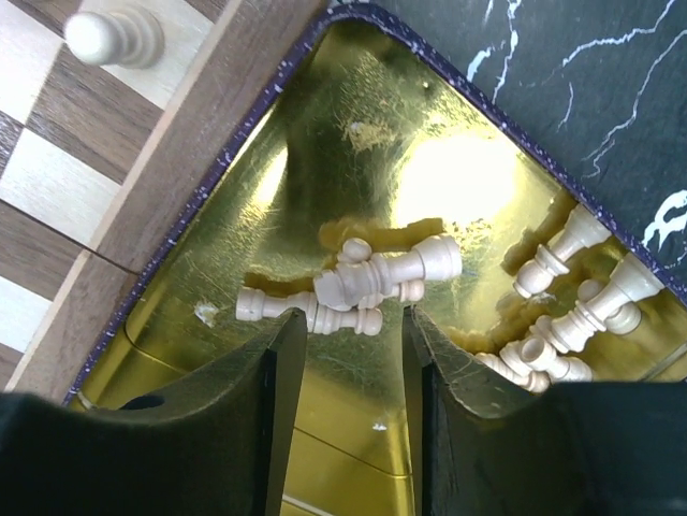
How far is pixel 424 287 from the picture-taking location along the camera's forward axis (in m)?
0.189

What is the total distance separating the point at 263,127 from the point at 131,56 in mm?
48

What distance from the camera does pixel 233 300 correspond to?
0.653 ft

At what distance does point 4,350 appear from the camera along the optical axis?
0.614ft

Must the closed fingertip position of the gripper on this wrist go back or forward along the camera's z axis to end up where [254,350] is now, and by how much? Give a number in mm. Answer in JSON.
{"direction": "back", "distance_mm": 43}

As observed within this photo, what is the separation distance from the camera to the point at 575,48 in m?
0.157

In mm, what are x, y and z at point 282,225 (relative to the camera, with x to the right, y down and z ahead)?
(-23, -13, 183)

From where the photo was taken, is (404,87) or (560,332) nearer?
(404,87)

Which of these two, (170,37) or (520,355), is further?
(520,355)

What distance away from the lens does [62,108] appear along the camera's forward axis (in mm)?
144

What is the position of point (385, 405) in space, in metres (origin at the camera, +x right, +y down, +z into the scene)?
(0.022, 0.074, 0.232)

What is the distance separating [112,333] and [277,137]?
83 millimetres

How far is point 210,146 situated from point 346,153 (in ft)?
0.154

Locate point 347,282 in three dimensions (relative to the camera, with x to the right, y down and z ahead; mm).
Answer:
(2, 9, 173)

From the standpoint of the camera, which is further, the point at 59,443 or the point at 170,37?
the point at 170,37

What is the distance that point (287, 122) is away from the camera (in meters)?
0.164

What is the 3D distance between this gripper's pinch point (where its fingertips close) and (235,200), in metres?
0.066

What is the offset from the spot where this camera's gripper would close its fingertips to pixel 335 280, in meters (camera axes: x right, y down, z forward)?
(-0.005, -0.011, 0.024)

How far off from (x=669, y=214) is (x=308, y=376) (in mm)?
175

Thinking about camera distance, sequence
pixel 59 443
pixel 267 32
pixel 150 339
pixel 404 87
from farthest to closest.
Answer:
pixel 150 339
pixel 404 87
pixel 267 32
pixel 59 443

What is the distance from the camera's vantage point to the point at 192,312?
20.2 centimetres

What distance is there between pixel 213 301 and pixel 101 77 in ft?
0.307

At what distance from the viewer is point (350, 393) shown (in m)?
0.229

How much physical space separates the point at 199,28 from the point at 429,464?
127 mm

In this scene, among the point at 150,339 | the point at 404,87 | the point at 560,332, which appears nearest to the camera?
the point at 404,87

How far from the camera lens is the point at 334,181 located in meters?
0.174

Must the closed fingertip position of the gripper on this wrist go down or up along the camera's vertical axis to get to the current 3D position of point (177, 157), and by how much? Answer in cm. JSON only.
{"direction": "up", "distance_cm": 5.1}
